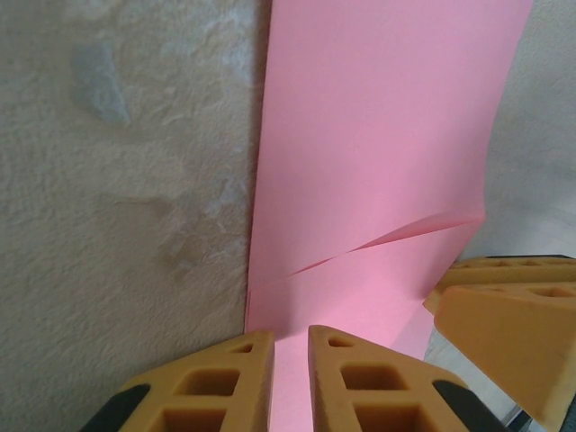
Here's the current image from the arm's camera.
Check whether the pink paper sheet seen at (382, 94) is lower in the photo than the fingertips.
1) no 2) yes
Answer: 1)
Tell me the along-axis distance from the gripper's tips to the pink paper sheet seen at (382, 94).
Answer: 0.8 in.
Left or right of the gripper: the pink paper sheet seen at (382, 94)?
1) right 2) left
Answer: 1)
